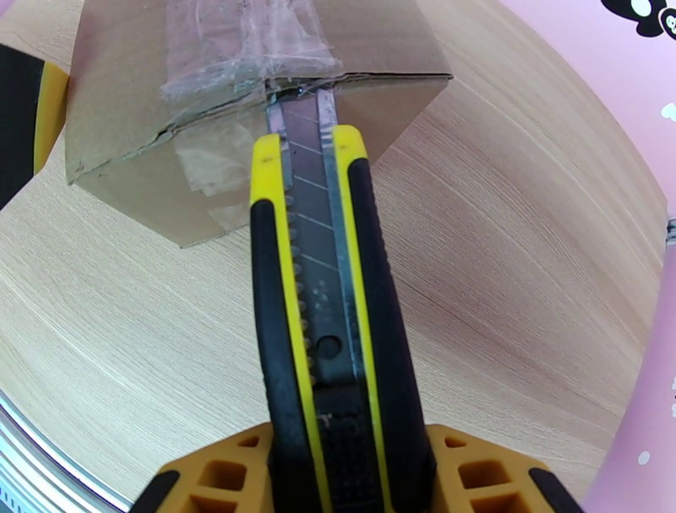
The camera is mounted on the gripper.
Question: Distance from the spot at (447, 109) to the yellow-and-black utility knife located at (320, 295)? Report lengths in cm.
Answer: 29

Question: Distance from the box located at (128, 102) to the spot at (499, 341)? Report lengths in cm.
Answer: 32

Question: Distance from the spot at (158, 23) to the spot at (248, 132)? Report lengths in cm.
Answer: 5

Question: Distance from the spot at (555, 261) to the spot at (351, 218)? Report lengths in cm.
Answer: 33

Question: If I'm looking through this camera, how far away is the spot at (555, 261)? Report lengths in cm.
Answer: 32

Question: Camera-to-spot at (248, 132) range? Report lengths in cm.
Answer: 10

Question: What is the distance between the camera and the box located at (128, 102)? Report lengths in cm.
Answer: 8

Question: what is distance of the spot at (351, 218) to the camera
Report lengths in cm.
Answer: 8

